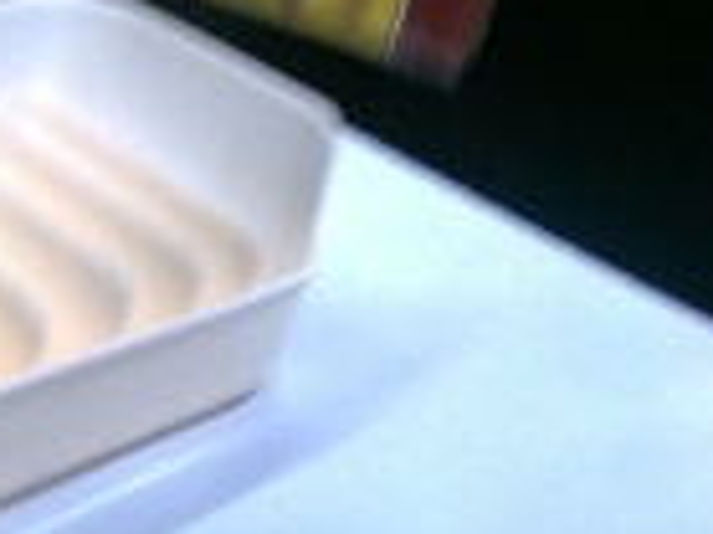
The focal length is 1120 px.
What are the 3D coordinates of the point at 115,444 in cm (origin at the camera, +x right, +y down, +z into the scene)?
(-7.1, 5.1, 32.1)

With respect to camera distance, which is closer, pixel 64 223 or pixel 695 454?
pixel 64 223

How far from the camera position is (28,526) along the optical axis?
0.296m

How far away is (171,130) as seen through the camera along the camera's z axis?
385 millimetres

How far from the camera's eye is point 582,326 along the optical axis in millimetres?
468

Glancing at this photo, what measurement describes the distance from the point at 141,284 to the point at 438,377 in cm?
13.2

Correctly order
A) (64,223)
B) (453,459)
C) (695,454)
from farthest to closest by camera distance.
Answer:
(695,454), (453,459), (64,223)

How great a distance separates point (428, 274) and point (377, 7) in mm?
304

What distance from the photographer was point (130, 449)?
33.3 centimetres

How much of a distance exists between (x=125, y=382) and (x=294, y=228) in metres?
0.085

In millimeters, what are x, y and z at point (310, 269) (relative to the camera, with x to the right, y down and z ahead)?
(-15, 1, 346)

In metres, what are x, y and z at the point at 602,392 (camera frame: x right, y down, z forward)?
(0.089, 0.046, 0.426)

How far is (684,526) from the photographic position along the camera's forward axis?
36.9 cm

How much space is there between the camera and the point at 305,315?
16.68 inches

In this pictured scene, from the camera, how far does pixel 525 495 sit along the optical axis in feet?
1.189

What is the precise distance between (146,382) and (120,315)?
0.070ft

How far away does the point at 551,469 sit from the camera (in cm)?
37.6

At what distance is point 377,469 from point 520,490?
0.047 m

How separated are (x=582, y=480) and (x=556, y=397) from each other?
4.5cm

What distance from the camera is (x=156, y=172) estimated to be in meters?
0.387

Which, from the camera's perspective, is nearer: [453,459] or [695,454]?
[453,459]

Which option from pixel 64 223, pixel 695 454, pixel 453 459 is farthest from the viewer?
pixel 695 454
